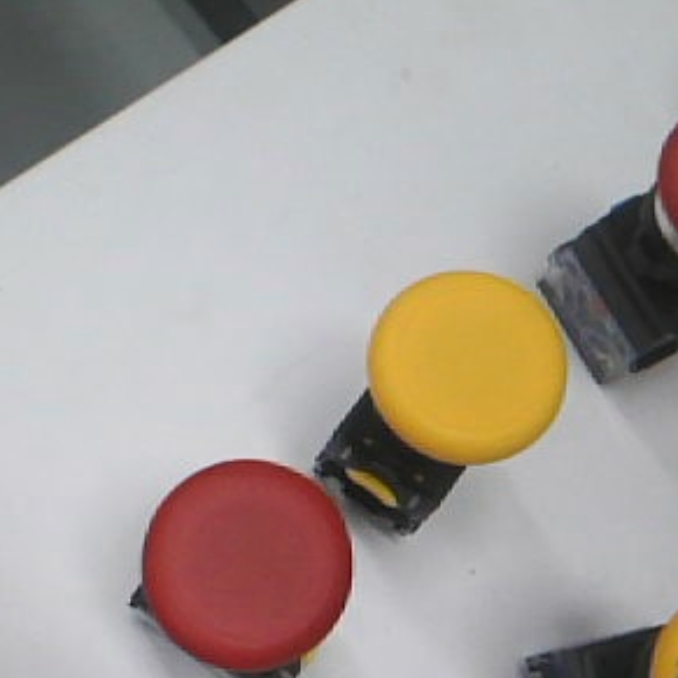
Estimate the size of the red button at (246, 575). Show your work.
True size ≈ 3.8 cm
Opposite edges: (246, 460), (246, 672)
Apparent size = 672 - 460 = 212 px
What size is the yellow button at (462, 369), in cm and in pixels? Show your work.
True size ≈ 3.7 cm
Opposite edges: (369, 369), (565, 369)
Apparent size = 565 - 369 = 196 px
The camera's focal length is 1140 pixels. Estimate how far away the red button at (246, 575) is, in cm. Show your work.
Depth = focal length * true size / apparent size = 1140 * 3.8 / 212 = 20.4 cm
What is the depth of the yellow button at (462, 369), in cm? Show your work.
Depth = focal length * true size / apparent size = 1140 * 3.7 / 196 = 21.5 cm
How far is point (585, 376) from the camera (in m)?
0.297
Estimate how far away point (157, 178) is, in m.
0.300
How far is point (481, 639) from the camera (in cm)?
27.9
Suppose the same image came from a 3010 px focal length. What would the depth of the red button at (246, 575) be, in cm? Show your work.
Depth = focal length * true size / apparent size = 3010 * 3.8 / 212 = 54.0 cm
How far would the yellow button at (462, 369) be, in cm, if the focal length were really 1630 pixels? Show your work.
Depth = focal length * true size / apparent size = 1630 * 3.7 / 196 = 30.8 cm
